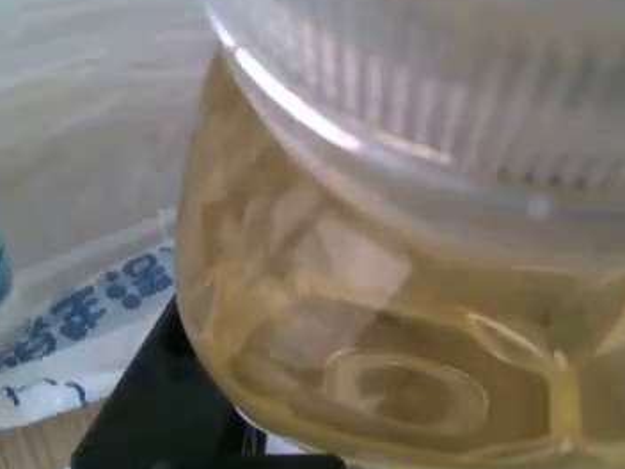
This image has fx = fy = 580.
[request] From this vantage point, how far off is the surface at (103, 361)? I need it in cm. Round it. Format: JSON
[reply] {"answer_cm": 25}
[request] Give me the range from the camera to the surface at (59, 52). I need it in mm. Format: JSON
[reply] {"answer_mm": 311}
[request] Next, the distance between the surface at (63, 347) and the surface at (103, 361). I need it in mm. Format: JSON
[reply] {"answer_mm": 38}
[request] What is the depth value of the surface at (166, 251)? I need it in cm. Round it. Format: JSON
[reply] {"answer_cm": 32}
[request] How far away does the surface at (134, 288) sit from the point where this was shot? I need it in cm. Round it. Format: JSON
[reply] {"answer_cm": 30}
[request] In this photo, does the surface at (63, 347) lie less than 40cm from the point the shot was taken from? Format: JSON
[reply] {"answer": true}
